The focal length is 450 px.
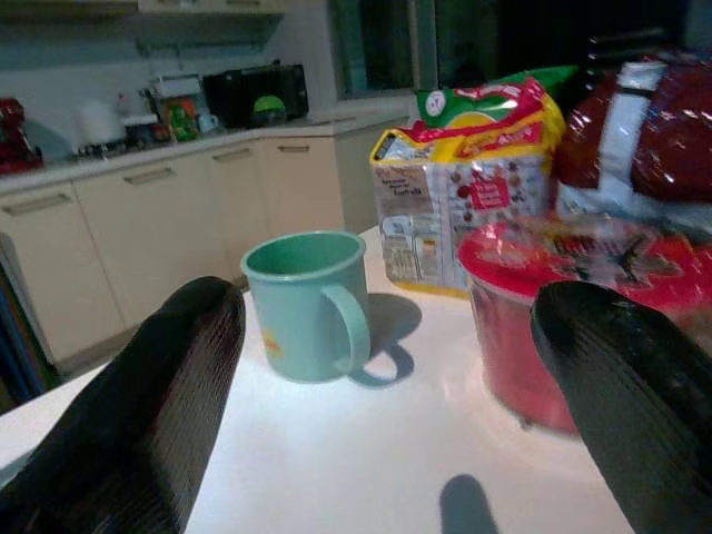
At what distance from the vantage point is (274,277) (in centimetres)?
26.2

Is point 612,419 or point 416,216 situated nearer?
point 612,419

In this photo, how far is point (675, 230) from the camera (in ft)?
0.778

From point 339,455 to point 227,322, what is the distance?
0.547 ft

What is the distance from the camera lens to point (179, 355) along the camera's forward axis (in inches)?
2.67

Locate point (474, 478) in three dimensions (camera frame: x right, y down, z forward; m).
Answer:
(0.054, 0.100, 0.204)

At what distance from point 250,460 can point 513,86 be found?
0.351 m

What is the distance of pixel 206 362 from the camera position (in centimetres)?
7.7

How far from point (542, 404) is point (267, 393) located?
16.1 cm

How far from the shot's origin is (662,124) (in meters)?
0.238

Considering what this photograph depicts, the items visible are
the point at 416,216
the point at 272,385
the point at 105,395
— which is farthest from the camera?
the point at 416,216

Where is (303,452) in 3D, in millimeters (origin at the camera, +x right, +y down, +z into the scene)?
(-27, 100, 234)

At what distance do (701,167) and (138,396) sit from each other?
27.2cm

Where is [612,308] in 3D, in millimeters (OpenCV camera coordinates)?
(45, 9, 78)

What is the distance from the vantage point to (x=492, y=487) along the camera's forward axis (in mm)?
198

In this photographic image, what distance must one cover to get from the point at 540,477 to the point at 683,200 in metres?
0.161

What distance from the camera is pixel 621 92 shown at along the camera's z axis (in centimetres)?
24.9

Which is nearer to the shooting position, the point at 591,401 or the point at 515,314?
the point at 591,401

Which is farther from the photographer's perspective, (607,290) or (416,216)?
(416,216)

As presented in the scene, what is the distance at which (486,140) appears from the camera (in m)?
0.329

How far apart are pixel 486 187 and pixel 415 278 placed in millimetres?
105

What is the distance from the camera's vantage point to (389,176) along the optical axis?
36.6cm

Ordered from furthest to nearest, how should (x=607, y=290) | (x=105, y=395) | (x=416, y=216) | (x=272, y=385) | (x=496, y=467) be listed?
1. (x=416, y=216)
2. (x=272, y=385)
3. (x=496, y=467)
4. (x=607, y=290)
5. (x=105, y=395)
